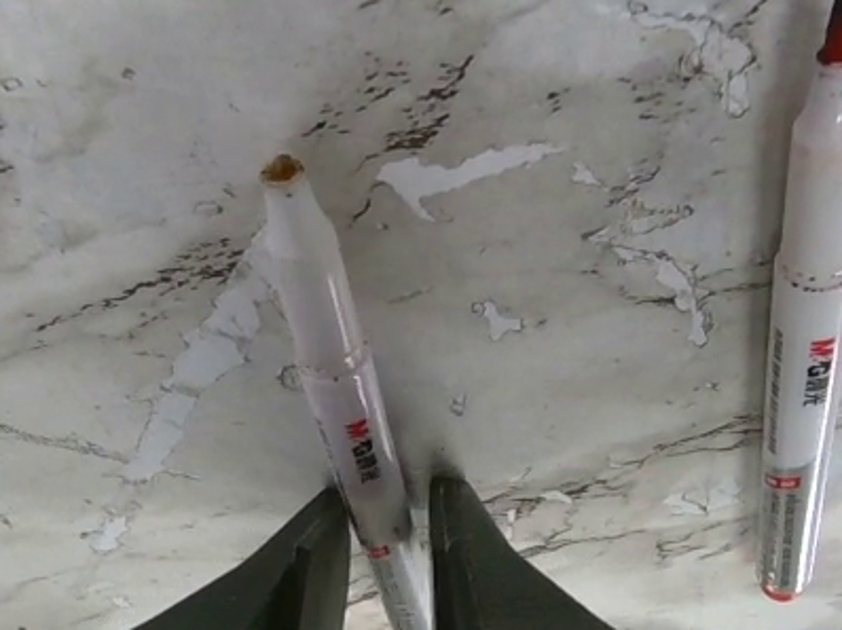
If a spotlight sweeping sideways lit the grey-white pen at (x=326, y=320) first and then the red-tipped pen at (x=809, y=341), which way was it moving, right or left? right
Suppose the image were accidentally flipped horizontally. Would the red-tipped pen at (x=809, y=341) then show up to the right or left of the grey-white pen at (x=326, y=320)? left
